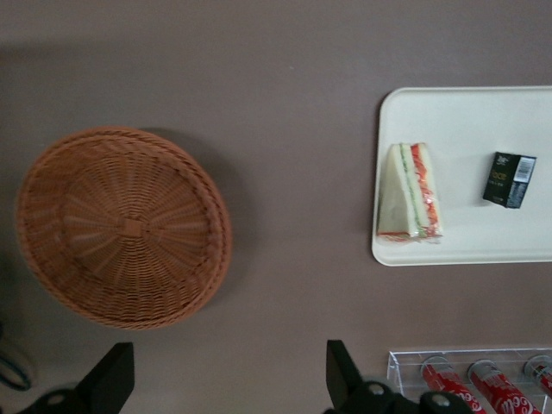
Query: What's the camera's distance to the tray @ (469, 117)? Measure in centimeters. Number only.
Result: 47.9
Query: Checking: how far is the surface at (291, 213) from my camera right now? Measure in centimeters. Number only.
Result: 51.3
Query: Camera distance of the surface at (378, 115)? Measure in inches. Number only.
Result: 18.8
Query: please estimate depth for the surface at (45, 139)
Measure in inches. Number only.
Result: 18.7
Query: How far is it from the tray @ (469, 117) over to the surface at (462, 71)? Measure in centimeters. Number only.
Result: 6.5
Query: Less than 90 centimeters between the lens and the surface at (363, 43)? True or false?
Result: true
